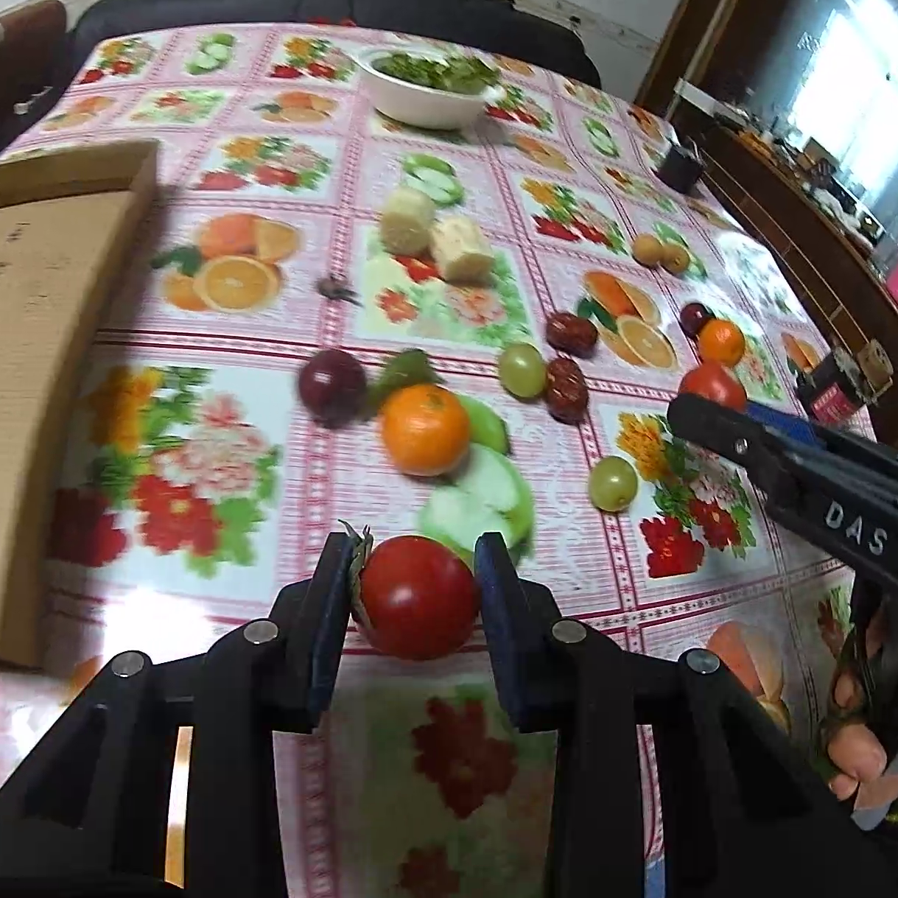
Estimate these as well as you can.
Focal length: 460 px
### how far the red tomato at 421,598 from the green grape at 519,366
About 12.8 cm

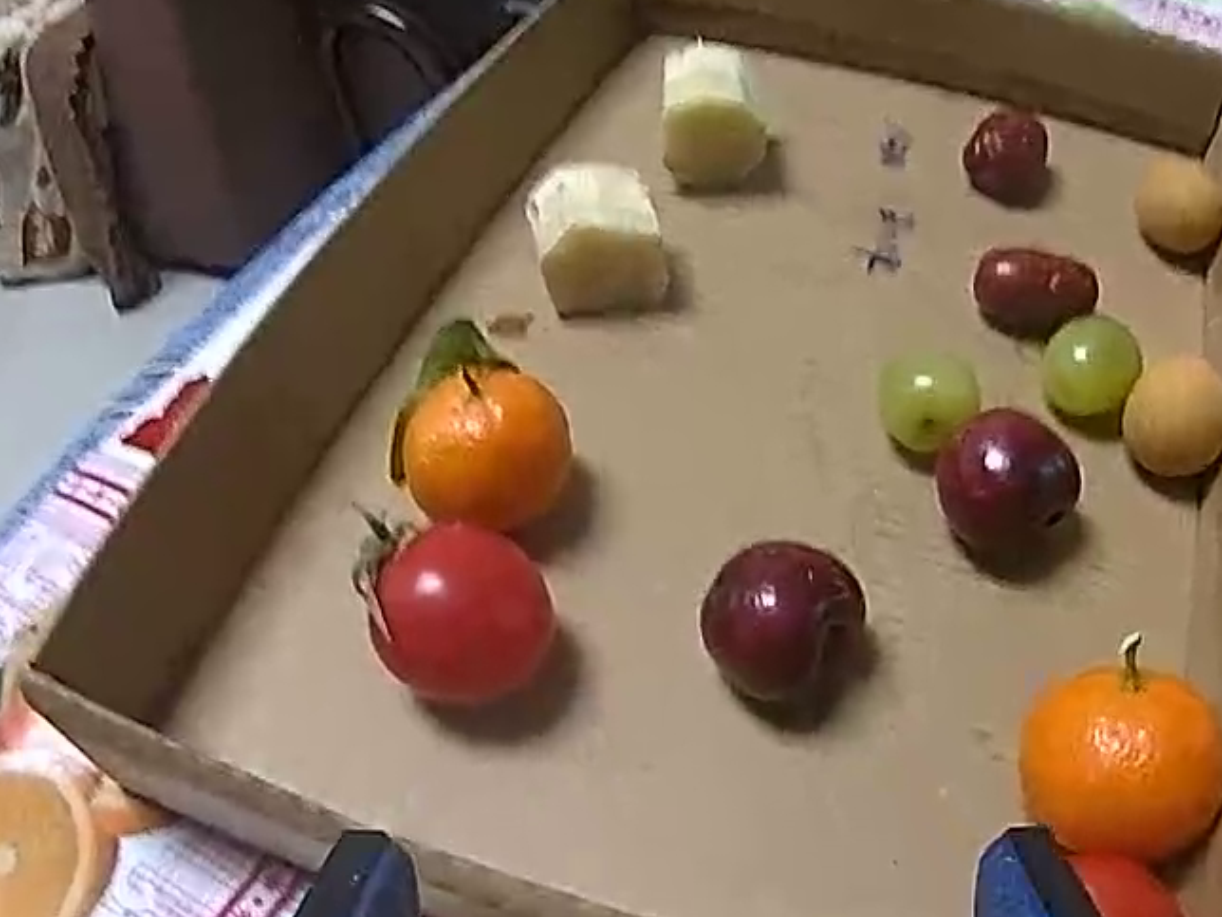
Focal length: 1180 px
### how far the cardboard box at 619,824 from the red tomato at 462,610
About 4.6 cm

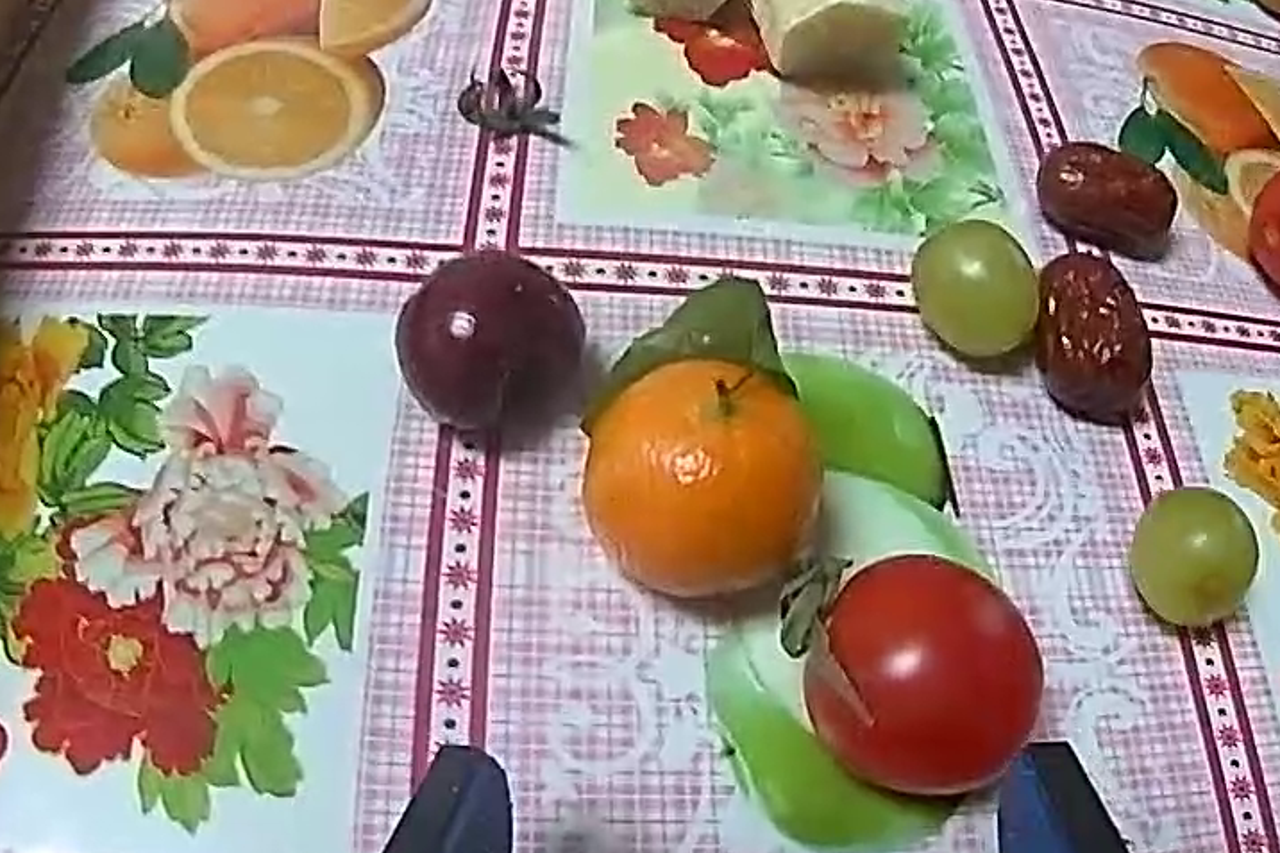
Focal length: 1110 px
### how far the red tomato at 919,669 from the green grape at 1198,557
About 6.2 cm

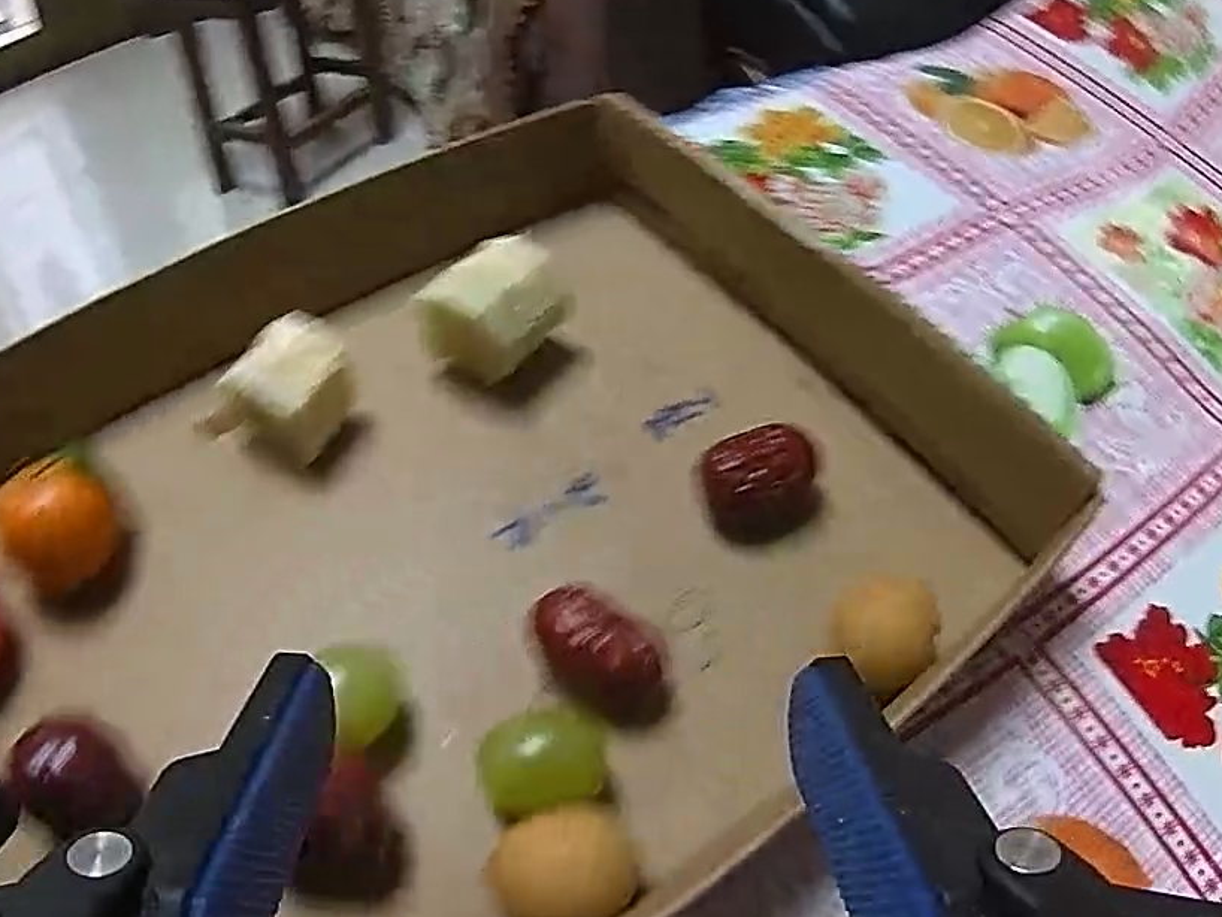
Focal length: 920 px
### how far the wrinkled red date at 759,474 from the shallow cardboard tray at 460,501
About 7.4 cm

